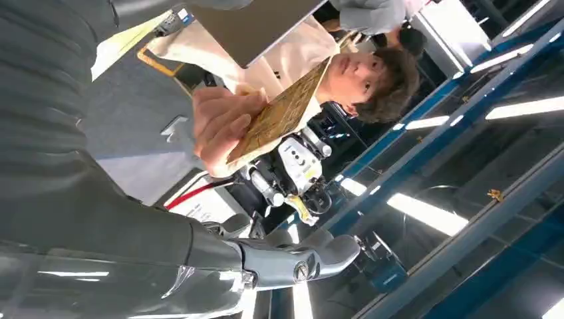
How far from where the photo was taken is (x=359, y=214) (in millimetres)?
4387

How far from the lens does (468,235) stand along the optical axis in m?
2.323

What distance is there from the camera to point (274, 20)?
30.0cm

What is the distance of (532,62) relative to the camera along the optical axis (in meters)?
4.242

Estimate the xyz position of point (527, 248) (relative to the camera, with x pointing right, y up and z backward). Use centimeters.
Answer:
(188.9, -66.9, -219.3)

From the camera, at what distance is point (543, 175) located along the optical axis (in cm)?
226.1

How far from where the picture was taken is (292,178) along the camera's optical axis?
206.7cm

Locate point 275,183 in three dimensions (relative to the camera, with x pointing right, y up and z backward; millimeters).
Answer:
(-49, -164, -2125)

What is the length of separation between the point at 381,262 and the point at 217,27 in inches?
85.73

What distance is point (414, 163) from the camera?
4.398 m

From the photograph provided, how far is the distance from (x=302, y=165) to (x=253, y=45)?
1.811 metres

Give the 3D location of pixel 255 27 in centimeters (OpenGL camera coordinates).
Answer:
(-2.8, 14.1, -30.2)

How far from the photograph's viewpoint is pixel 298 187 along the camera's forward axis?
2.081 meters

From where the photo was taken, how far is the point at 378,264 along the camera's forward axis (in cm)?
212.6
